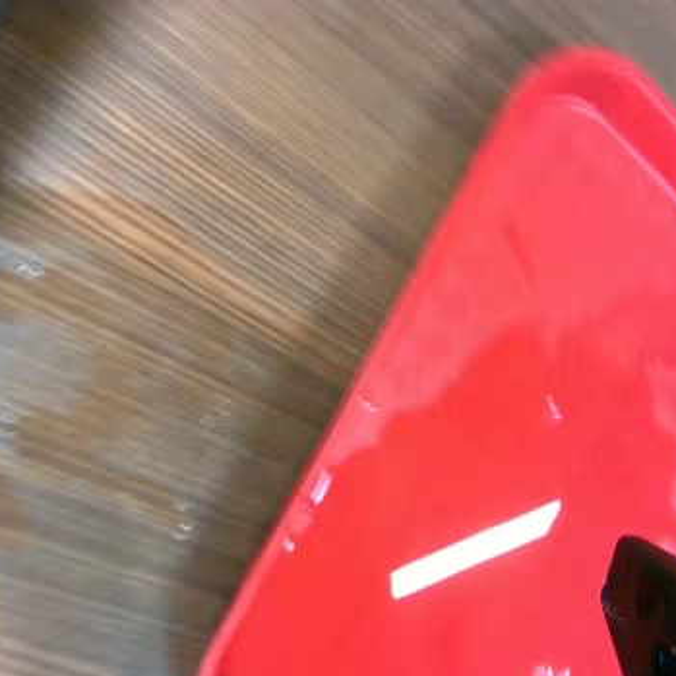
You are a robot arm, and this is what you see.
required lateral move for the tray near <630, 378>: right
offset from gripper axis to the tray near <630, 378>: 15 cm right, 6 cm down
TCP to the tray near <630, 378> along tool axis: 17 cm
